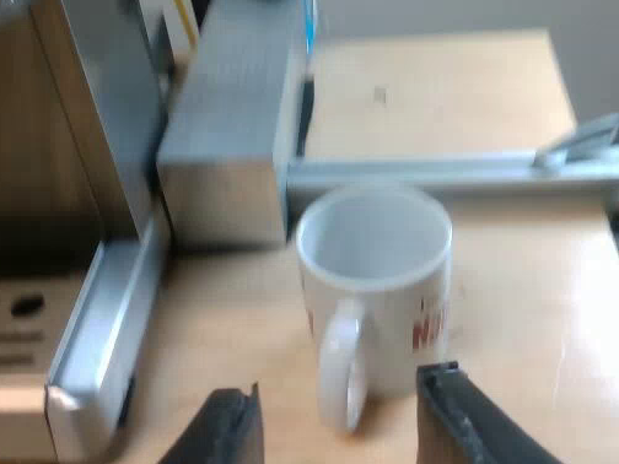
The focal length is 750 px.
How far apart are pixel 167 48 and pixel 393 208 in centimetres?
38.7

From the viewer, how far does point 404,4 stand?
4.369 feet

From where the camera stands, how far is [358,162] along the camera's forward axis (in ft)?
1.796

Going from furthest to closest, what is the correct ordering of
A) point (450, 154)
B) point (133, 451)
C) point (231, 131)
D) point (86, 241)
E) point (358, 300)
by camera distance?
1. point (450, 154)
2. point (231, 131)
3. point (86, 241)
4. point (133, 451)
5. point (358, 300)

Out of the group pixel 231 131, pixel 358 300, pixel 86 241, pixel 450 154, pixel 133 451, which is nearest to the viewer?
pixel 358 300

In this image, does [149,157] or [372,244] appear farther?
[149,157]

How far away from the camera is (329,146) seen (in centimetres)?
62.0

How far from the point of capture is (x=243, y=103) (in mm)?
530

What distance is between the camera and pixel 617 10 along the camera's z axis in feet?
4.272

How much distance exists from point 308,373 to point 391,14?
102.8cm

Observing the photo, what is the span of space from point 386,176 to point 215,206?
0.123 metres

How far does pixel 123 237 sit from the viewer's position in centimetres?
46.7

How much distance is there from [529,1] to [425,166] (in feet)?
2.927

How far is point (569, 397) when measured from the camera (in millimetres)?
411

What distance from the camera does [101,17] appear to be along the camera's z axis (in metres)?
0.430

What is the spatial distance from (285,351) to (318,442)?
6.9cm

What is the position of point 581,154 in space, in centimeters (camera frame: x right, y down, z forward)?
(18.9, -5.4, 52.7)

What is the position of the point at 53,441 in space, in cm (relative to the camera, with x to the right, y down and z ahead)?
(-13.1, 10.8, 38.5)

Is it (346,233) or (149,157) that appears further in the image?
(149,157)

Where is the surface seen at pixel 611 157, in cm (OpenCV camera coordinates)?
(21.0, -5.2, 52.8)

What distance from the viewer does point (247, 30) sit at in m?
0.617

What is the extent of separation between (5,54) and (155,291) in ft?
0.538

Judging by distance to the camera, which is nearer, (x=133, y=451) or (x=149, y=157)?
(x=133, y=451)
